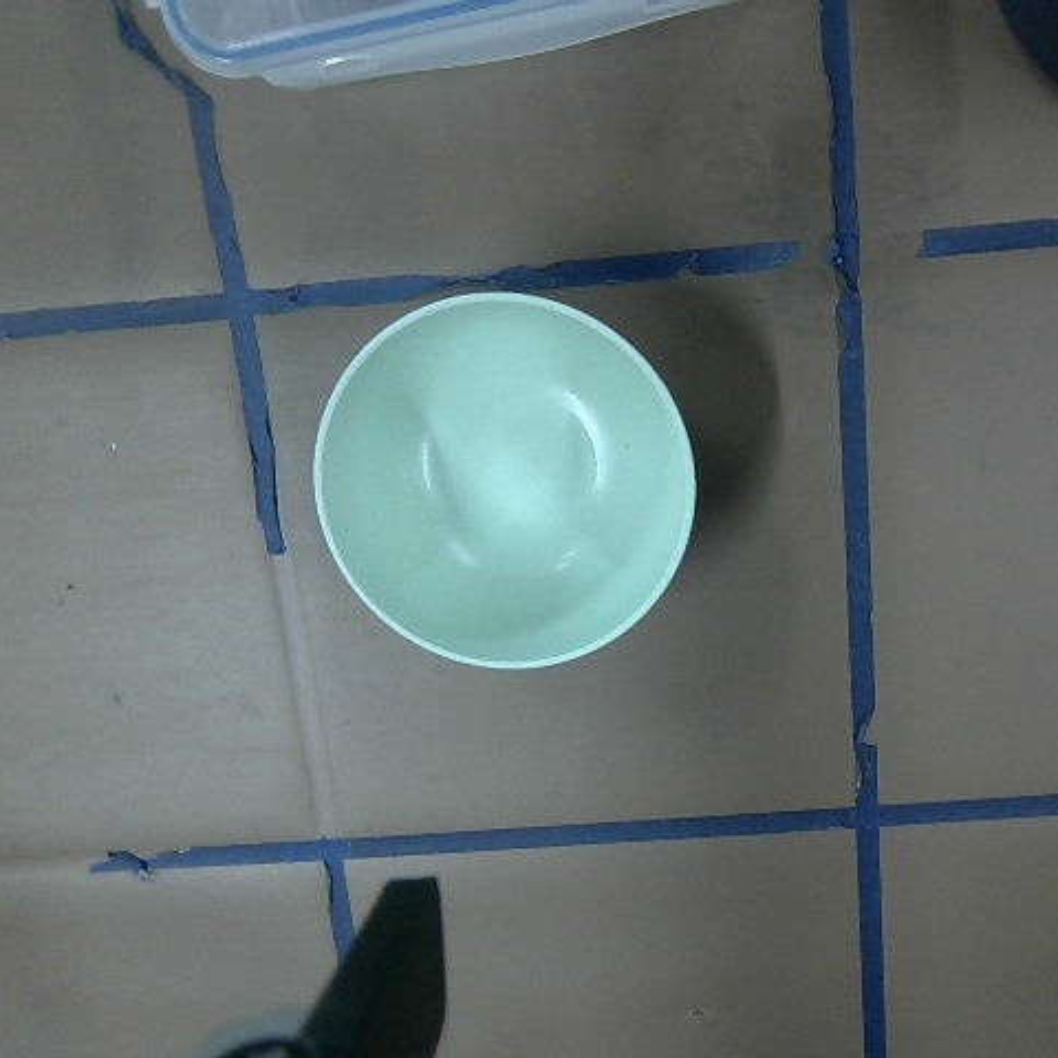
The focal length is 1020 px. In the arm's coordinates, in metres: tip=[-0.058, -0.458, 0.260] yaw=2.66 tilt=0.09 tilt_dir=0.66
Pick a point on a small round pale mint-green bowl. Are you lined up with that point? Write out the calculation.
Small round pale mint-green bowl: pixel (508, 483)
Going straight down, the gripper lands at: (728, 559)
Error right in the image ≈ -0.088 m
Error up in the image ≈ 0.033 m
Image right, in the arm's axes = (cos(yaw), sin(yaw)) = (cos(2.66), sin(2.66)) = (-0.886, 0.463)
Image up, in the arm's axes = (-sin(yaw), cos(yaw)) = (-0.463, -0.886)
Move = error right · image right + error up · image up = -0.088 · (-0.886, 0.463) + 0.033 · (-0.463, -0.886) = (0.063, -0.070) m
Goal = tip + move = (-0.058, -0.458) + (0.063, -0.070) = (0.005, -0.528) m
Distance to move = √(0.063² + (-0.070)²) = 0.094 m
Lined up (within 0.02 m)? 0.094 ≥ 0.02, so no
